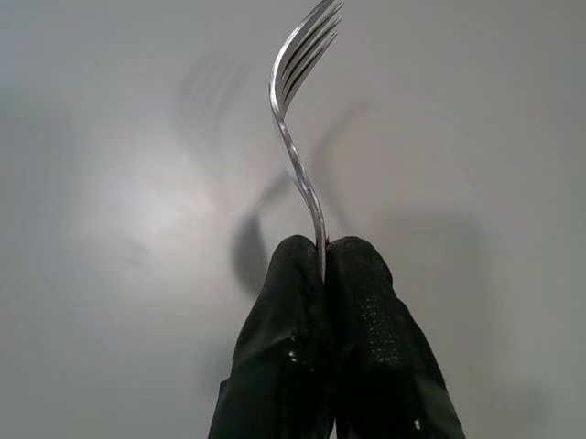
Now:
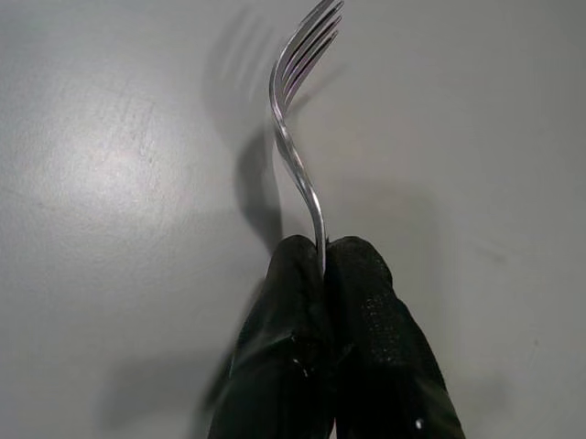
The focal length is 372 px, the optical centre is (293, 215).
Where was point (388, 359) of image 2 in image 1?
on the gripper
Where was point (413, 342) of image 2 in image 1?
on the gripper
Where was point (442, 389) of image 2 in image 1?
on the gripper
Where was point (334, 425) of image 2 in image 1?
on the gripper
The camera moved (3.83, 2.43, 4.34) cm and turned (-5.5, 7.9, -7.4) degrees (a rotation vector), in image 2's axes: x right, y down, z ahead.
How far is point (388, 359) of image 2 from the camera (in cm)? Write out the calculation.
Same point in image 1: it moves with the camera, so can't triangulate
Depth by eye ≈ 5.9 cm
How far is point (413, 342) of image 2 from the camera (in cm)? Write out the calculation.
Same point in image 1: it moves with the camera, so can't triangulate
Depth by eye ≈ 6.3 cm
